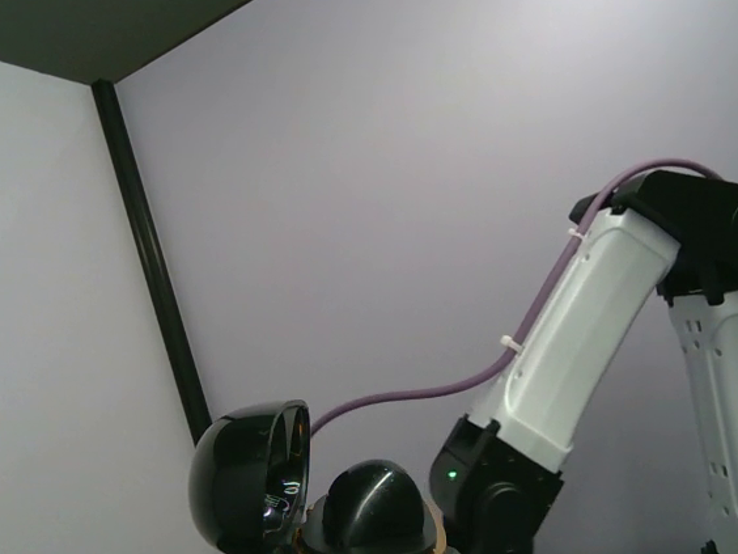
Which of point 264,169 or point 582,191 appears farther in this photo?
point 264,169

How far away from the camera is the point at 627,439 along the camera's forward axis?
0.74m

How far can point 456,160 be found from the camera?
798 mm

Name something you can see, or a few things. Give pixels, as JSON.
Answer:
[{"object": "open charging case", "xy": [370, 515]}]

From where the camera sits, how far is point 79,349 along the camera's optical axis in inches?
32.89

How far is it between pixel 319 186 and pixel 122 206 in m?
0.38

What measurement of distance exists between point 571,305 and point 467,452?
0.381ft

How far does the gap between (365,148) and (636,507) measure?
61.3 centimetres

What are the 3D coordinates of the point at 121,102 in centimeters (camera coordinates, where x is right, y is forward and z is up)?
(-45.7, 103.8, 32.1)

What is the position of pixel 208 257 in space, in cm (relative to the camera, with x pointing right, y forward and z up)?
(-27.6, 97.9, 3.4)

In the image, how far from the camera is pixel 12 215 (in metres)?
0.80

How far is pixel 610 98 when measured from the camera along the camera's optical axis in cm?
71.2

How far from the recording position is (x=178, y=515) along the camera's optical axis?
2.966 feet

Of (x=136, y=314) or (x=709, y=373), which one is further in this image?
(x=136, y=314)

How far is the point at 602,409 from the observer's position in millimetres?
747

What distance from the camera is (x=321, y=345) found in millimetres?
901

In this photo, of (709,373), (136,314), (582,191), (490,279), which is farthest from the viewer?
(136,314)

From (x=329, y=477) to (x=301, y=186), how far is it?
46.3 centimetres
